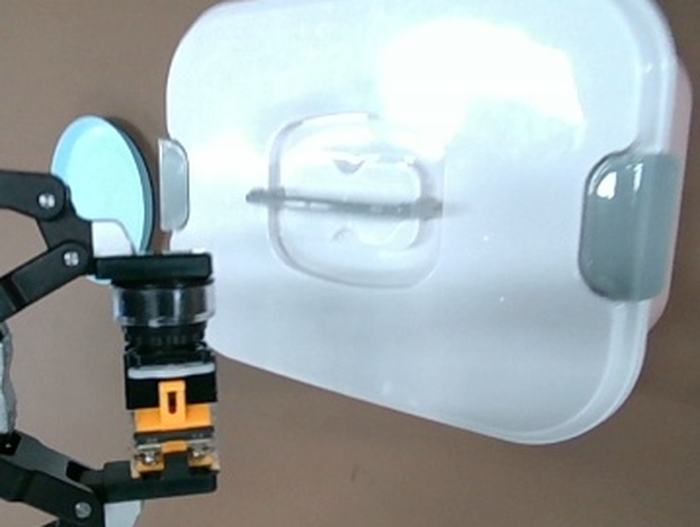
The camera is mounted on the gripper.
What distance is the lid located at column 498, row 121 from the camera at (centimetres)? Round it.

Around 38 cm

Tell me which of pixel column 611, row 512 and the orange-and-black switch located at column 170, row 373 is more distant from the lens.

Pixel column 611, row 512

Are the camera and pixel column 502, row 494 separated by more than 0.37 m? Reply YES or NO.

YES

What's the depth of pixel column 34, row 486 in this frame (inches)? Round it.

Around 9 in

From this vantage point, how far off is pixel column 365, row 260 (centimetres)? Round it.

Around 44 cm

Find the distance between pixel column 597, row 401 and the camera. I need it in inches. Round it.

Around 15 in

